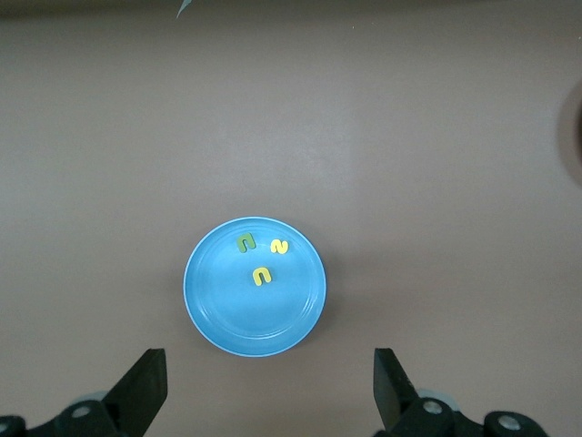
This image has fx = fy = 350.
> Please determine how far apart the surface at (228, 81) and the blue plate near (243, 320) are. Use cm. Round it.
34 cm
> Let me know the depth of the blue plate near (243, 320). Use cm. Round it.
51 cm
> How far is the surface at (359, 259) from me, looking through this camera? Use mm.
516 mm
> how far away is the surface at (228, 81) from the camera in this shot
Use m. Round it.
0.50 m
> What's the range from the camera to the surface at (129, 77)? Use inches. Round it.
20 in
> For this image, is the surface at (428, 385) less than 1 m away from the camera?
yes
